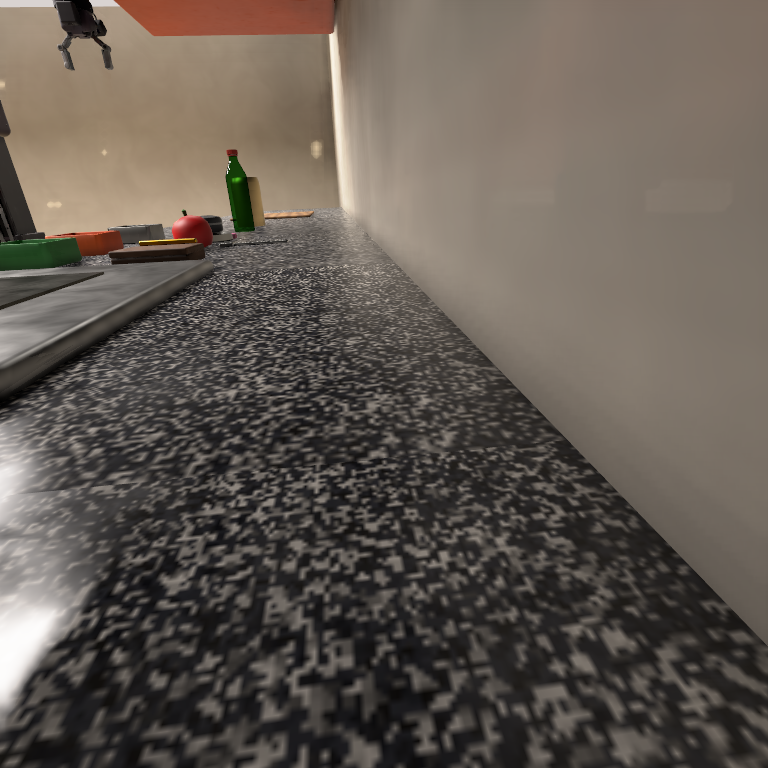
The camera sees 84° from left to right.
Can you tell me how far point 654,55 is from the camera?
0.103m

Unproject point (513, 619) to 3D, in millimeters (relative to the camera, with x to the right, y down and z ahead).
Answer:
(28, 52, 94)

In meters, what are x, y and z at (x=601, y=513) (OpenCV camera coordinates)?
(0.063, 0.037, 0.123)

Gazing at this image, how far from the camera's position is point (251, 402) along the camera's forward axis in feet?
0.658

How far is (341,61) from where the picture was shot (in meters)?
1.604

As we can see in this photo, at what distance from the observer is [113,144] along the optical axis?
4.436 m

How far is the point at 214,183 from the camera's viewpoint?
4.680 meters

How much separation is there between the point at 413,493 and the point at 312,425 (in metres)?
0.061

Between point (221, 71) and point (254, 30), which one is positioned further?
point (221, 71)

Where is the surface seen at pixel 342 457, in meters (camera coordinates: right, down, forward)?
(-0.015, 0.027, 0.155)

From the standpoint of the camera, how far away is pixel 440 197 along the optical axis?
1.036 feet

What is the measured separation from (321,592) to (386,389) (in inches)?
4.58

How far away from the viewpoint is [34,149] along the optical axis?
437.8 cm

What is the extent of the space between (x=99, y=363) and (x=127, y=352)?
0.020m

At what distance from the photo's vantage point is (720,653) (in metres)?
0.085

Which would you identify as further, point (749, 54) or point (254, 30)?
point (254, 30)

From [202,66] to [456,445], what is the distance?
550.8 centimetres

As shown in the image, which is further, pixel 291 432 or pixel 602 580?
pixel 291 432

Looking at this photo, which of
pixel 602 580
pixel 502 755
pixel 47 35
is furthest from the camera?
pixel 47 35

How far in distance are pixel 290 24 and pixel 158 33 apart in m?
0.525

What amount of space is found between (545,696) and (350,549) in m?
0.054

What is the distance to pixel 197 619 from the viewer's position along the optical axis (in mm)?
97

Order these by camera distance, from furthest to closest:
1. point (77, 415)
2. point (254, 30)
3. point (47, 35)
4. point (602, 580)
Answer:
point (47, 35) > point (254, 30) > point (77, 415) > point (602, 580)
